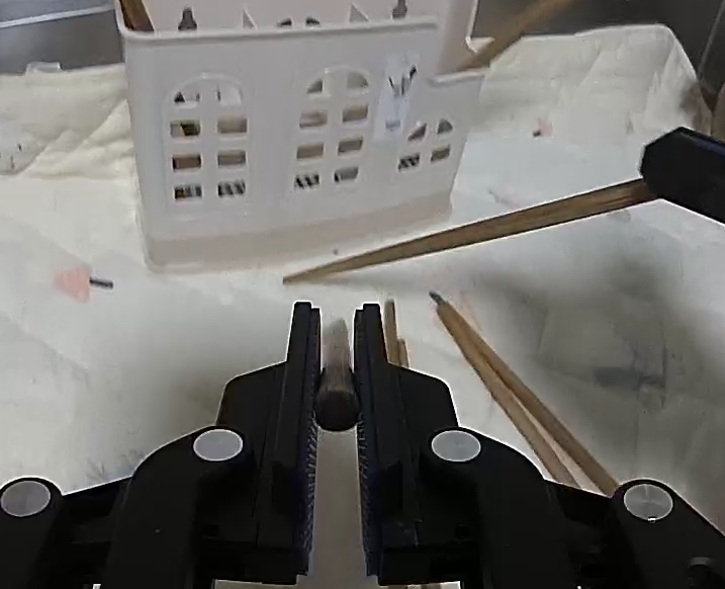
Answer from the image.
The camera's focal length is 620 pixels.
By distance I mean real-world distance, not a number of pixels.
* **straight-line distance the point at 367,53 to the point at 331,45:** 2.0 centimeters
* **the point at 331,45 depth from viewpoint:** 26.1 centimeters
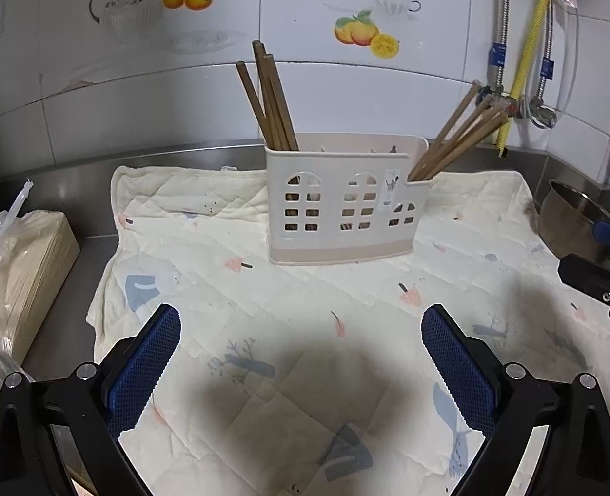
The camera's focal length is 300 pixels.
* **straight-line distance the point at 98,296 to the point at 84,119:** 25.3 centimeters
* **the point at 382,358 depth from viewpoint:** 26.3 centimeters
